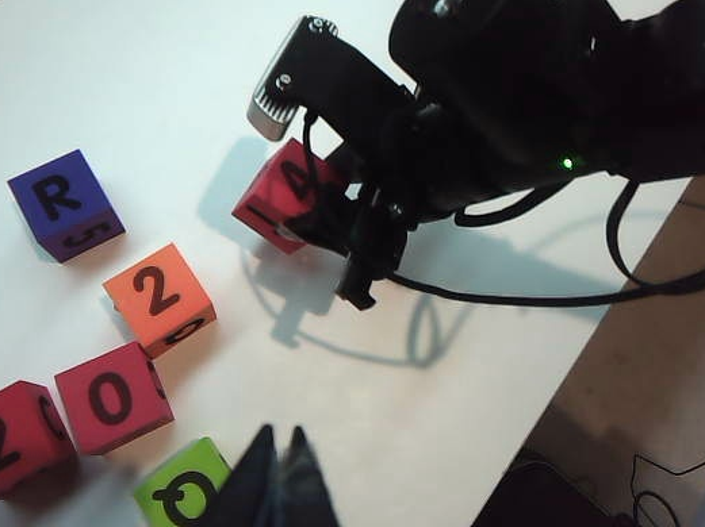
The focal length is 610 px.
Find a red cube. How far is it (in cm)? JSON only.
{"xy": [8, 438], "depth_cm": 35.6}
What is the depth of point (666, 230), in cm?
138.7
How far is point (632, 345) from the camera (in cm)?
128.0
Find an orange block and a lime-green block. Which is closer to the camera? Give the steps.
Orange block: at (158, 296), depth ≈ 39.5 cm
Lime-green block: at (173, 496), depth ≈ 35.6 cm
Depths: 35.6 < 39.5
Closer to the camera: lime-green block
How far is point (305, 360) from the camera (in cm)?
44.3
